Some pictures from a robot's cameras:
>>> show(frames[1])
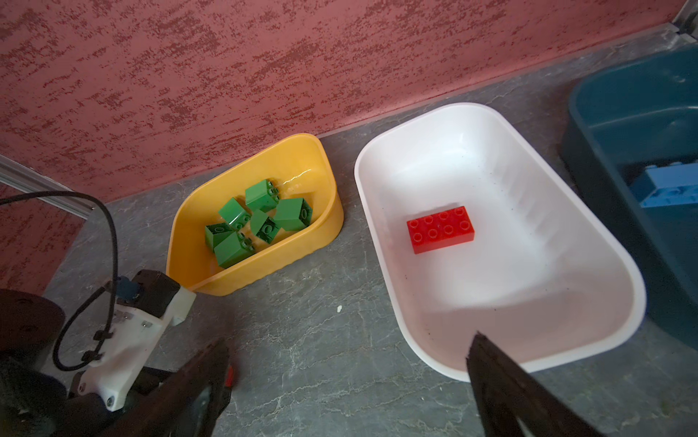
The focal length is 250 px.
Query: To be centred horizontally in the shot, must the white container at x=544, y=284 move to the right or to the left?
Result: left
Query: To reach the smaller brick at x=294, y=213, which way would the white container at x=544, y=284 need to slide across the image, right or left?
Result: left
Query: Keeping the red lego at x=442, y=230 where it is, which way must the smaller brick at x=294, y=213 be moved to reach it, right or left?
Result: right
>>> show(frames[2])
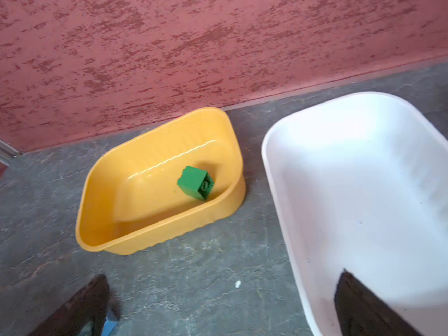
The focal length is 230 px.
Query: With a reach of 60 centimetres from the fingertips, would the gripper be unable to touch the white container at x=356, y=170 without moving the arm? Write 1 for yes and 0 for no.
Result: 0
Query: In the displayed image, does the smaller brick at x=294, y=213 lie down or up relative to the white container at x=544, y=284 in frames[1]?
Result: up
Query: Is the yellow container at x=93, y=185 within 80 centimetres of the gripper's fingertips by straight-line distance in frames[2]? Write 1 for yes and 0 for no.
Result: 1
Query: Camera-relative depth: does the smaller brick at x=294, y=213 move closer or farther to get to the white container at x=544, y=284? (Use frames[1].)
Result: closer
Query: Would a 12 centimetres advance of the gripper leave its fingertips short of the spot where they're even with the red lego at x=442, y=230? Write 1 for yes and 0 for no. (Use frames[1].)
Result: 1
